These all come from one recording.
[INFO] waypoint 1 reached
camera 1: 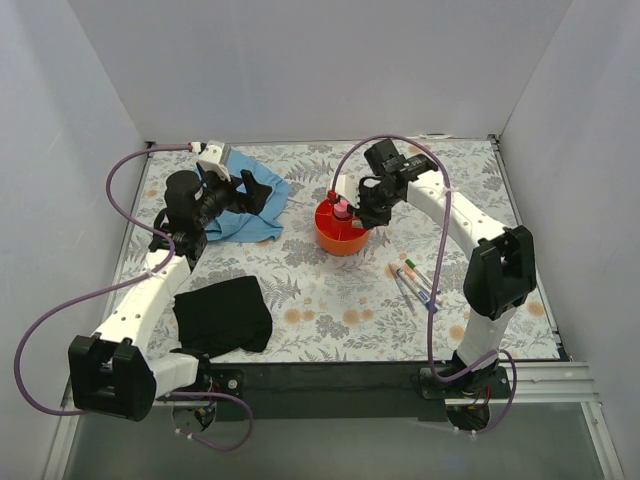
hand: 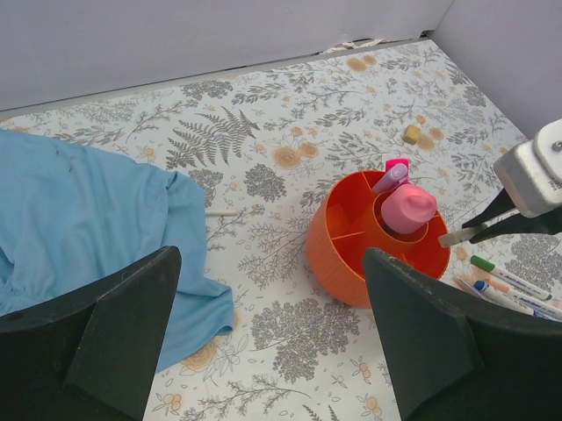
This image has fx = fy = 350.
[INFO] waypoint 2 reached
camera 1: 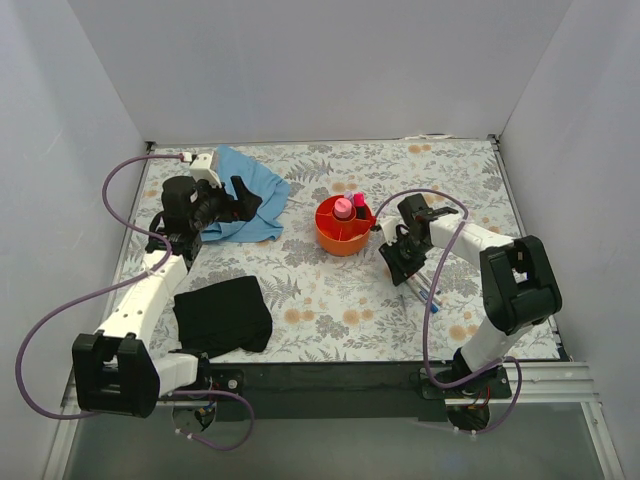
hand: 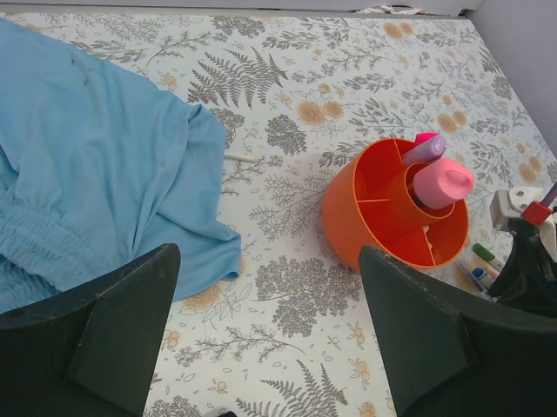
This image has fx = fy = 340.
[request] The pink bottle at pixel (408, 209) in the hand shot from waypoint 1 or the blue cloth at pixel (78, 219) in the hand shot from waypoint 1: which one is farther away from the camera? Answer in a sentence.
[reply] From the camera's viewpoint, the farther of the pink bottle at pixel (408, 209) in the hand shot from waypoint 1 and the blue cloth at pixel (78, 219) in the hand shot from waypoint 1 is the blue cloth.
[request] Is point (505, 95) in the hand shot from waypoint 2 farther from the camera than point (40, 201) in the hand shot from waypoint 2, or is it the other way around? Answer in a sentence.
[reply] Ranking point (505, 95) in the hand shot from waypoint 2 and point (40, 201) in the hand shot from waypoint 2 by depth, the farther comes out as point (505, 95) in the hand shot from waypoint 2.
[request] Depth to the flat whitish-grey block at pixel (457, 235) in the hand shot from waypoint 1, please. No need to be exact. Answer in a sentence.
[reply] From where the picture was taken, the flat whitish-grey block at pixel (457, 235) in the hand shot from waypoint 1 is about 0.33 m away.
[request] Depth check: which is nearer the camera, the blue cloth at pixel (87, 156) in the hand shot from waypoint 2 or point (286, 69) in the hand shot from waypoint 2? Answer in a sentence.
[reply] Measured from the camera, the closer of the blue cloth at pixel (87, 156) in the hand shot from waypoint 2 and point (286, 69) in the hand shot from waypoint 2 is the blue cloth at pixel (87, 156) in the hand shot from waypoint 2.
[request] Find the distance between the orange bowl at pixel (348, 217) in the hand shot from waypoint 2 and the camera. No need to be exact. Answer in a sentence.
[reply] Seen from the camera, the orange bowl at pixel (348, 217) in the hand shot from waypoint 2 lies at a depth of 0.34 m.
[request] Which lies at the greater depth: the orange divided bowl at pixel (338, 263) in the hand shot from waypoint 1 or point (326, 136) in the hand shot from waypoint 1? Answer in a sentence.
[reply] Between the orange divided bowl at pixel (338, 263) in the hand shot from waypoint 1 and point (326, 136) in the hand shot from waypoint 1, the one lying at greater depth is point (326, 136) in the hand shot from waypoint 1.
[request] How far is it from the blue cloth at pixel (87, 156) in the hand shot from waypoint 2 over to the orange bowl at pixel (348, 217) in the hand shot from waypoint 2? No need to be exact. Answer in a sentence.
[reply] distance from the blue cloth at pixel (87, 156) in the hand shot from waypoint 2 to the orange bowl at pixel (348, 217) in the hand shot from waypoint 2 is roughly 0.26 m
